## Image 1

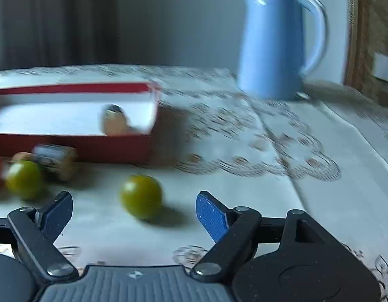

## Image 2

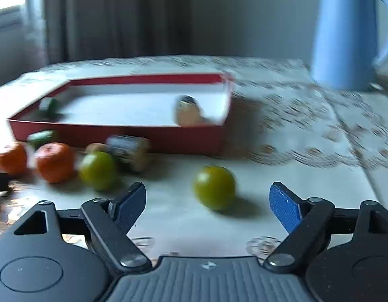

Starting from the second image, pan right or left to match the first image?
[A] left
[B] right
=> B
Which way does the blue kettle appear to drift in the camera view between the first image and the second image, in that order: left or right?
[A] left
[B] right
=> B
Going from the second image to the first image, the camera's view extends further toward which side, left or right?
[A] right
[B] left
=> A
